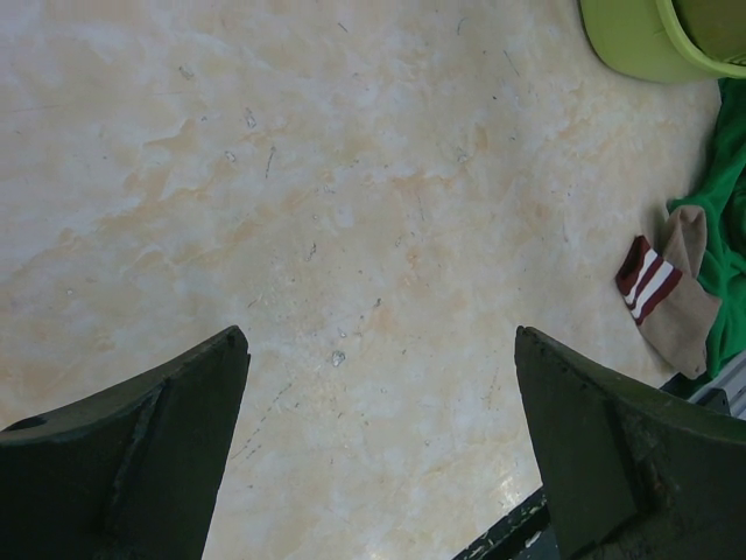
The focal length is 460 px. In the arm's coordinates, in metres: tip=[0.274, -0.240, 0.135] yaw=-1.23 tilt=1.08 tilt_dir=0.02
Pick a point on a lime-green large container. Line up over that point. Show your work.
Lime-green large container: at (638, 35)
Spot straight below the gripper: (274, 338)
Error right in the picture ≈ 0.280 m
Error up in the picture ≈ 0.246 m
Picture right, in the arm's axes = (cos(yaw), sin(yaw)) = (cos(-1.23), sin(-1.23)) = (0.334, -0.942)
Picture up, in the arm's axes = (-sin(yaw), cos(yaw)) = (0.942, 0.334)
Move = error right × picture right + error up × picture up = 0.280 × (0.334, -0.942) + 0.246 × (0.942, 0.334) = (0.325, -0.182) m
Target = tip + move = (0.274, -0.240) + (0.325, -0.182) = (0.599, -0.422) m
Distance to move = √(0.325² + (-0.182)²) = 0.372 m
Lined up already (within 0.02 m)? 0.372 ≥ 0.02, so no
